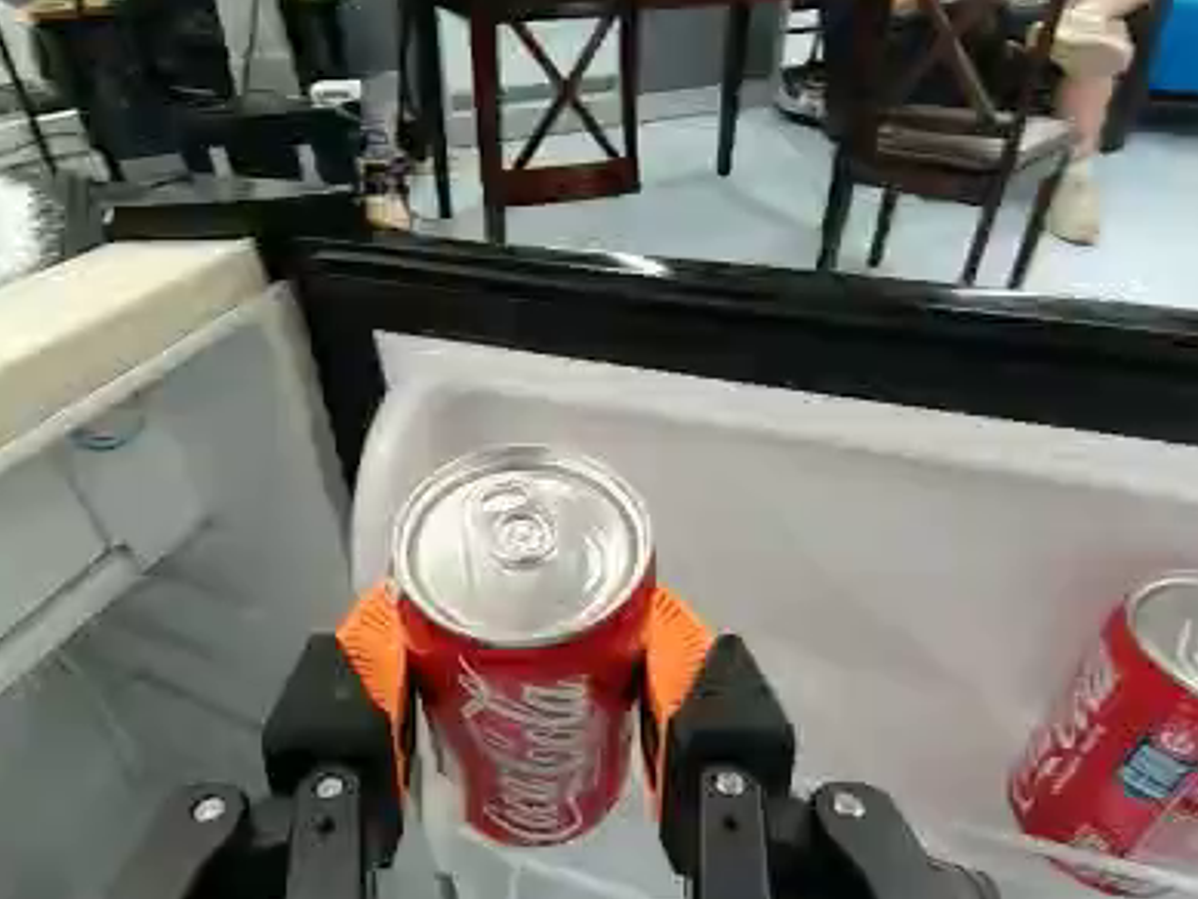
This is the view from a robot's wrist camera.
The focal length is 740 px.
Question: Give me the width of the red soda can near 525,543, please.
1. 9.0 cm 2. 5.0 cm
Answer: 2.

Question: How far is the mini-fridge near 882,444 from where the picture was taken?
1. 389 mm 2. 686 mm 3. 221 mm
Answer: 3.

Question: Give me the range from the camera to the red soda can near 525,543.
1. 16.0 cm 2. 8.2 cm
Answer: 1.

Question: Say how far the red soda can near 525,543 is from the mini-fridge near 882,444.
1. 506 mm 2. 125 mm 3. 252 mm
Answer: 2.

